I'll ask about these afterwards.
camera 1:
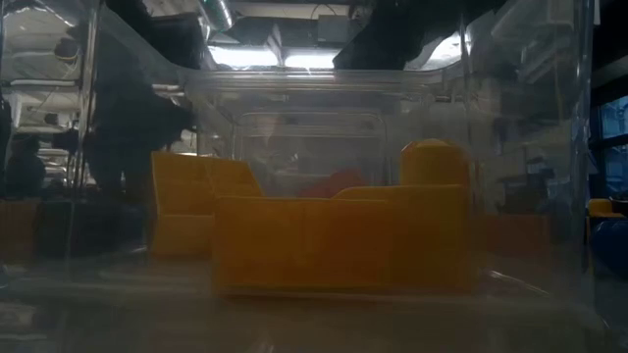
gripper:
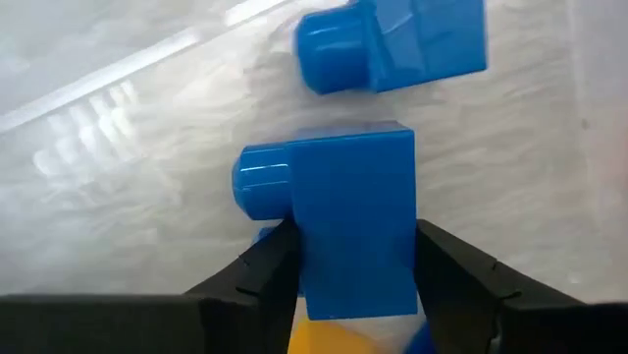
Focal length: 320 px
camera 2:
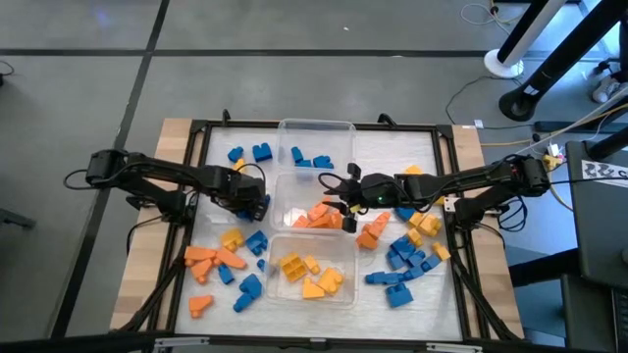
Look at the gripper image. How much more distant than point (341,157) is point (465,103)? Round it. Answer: by 5 cm
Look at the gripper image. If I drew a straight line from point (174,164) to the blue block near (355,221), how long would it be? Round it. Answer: I get 8 cm.
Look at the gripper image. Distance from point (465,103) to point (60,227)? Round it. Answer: About 18 cm apart.
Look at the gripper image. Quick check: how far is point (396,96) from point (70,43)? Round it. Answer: roughly 13 cm
